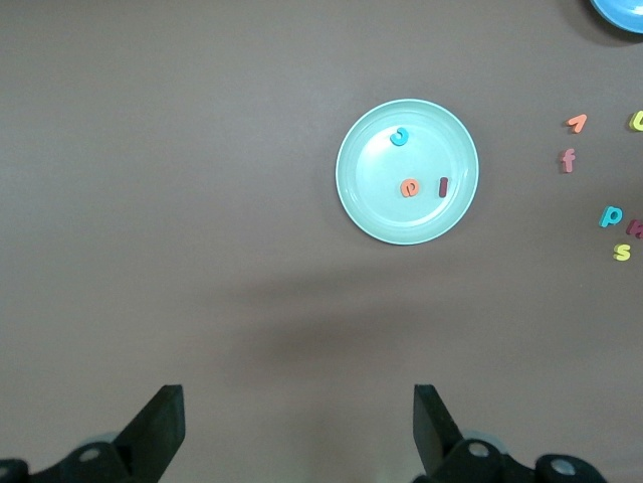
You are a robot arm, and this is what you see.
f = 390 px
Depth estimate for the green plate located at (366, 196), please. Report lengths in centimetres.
55.7 centimeters
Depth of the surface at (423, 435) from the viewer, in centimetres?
13.4 centimeters
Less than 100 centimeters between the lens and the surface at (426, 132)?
yep
